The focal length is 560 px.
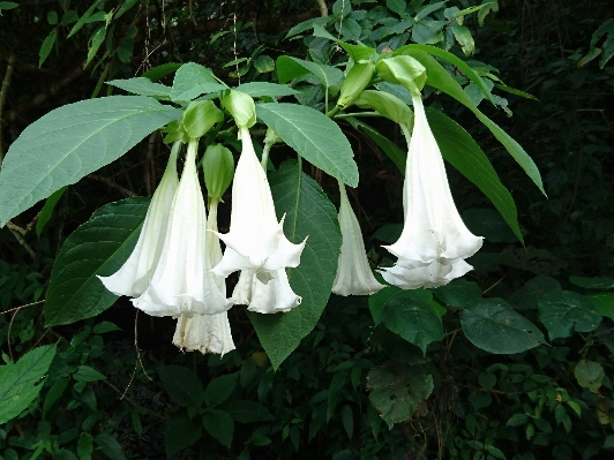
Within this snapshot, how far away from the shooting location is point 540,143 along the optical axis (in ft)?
7.28

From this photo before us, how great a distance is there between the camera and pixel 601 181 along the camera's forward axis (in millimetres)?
2041

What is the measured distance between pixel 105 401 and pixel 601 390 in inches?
57.4

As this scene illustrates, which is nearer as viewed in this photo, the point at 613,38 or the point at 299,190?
the point at 299,190

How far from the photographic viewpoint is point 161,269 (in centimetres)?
51

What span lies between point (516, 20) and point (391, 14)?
1134 millimetres

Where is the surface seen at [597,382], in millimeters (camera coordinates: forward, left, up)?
(1496, -757, -398)

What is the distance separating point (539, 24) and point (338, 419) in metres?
1.53

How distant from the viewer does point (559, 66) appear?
2.04 meters

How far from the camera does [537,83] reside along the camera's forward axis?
2087 mm

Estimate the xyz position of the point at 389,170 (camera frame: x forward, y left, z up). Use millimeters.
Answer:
(1719, -250, 182)

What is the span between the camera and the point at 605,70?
216cm

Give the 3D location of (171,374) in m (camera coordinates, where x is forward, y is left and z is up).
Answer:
(1.69, 0.41, -0.44)

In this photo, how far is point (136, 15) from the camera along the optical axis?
1243 millimetres

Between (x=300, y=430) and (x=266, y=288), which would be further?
(x=300, y=430)

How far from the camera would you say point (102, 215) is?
62 cm

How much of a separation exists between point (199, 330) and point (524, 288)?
1035 mm

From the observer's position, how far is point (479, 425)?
165 cm

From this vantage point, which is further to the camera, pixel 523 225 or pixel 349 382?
pixel 523 225

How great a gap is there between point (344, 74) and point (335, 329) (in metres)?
1.13

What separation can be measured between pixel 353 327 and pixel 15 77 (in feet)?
4.43

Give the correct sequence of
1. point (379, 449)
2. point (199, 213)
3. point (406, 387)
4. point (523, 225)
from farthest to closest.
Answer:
point (523, 225)
point (379, 449)
point (406, 387)
point (199, 213)

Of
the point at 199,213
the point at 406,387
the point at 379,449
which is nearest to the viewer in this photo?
the point at 199,213
